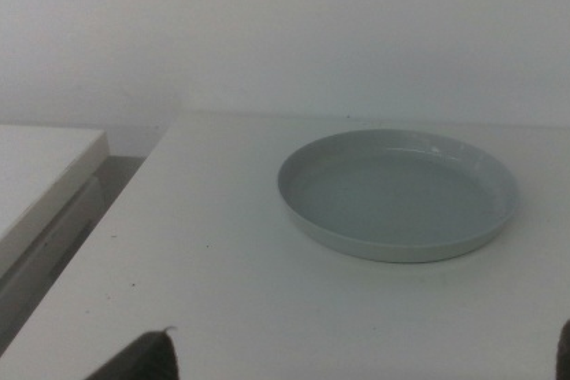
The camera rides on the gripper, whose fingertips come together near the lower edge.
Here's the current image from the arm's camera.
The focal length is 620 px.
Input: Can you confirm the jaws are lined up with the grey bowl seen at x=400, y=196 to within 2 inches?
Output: nope
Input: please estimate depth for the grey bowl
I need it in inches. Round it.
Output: 19 inches
